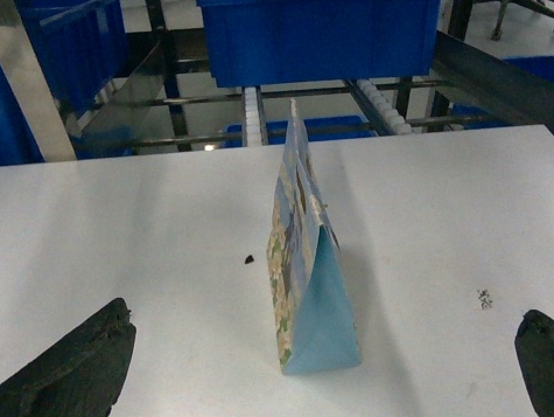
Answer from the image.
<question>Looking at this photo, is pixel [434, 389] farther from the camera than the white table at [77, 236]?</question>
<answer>No.</answer>
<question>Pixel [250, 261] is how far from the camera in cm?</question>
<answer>42.1</answer>
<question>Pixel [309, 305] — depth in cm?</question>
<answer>29.3</answer>
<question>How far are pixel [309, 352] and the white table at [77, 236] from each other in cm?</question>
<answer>26.6</answer>
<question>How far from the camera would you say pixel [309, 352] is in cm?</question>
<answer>32.0</answer>
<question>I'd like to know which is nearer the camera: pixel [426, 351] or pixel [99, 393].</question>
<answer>pixel [99, 393]</answer>
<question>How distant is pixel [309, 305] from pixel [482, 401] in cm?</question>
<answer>14.1</answer>
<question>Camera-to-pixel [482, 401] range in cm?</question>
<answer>31.4</answer>
